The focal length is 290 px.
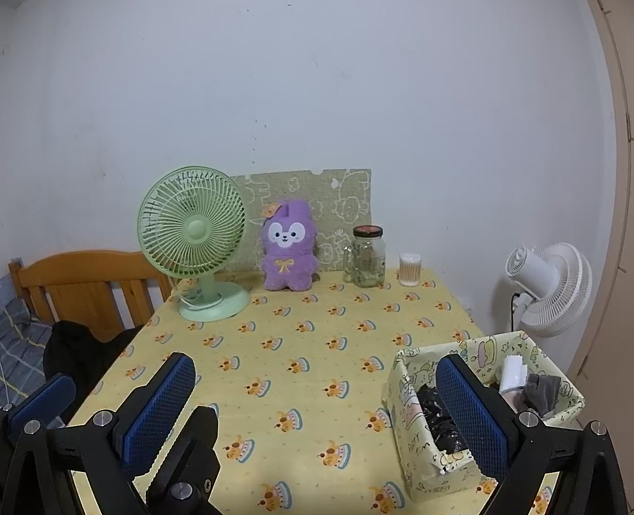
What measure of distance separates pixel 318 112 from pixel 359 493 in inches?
30.16

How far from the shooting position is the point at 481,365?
32.2 cm

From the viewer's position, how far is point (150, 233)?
462 mm

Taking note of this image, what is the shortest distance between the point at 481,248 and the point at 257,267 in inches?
26.58

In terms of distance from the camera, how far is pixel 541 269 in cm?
62.3

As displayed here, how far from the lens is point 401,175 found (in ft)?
2.41

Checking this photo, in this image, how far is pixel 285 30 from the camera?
1.963ft

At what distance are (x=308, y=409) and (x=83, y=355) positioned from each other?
793 millimetres

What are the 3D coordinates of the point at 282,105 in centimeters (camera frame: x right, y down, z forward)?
(-8.6, -38.9, 67.2)

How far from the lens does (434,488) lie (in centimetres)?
18.7

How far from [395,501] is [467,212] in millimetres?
755

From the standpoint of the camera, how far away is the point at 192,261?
0.51 m

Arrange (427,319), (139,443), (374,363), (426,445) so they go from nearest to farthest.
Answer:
(139,443) → (426,445) → (374,363) → (427,319)

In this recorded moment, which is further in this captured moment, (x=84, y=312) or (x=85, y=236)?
(x=84, y=312)

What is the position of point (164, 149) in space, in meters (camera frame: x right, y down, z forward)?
(-0.421, -0.307, 0.695)

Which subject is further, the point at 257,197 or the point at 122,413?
the point at 257,197

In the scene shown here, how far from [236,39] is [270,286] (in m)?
0.68

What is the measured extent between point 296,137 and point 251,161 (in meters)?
0.13

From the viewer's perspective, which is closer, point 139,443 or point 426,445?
point 139,443

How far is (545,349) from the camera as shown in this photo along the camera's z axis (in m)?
0.95

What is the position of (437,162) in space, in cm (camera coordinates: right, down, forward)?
(32.8, -26.1, 71.9)

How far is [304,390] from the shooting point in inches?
15.52

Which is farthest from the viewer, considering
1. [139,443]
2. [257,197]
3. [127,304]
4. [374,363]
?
[127,304]
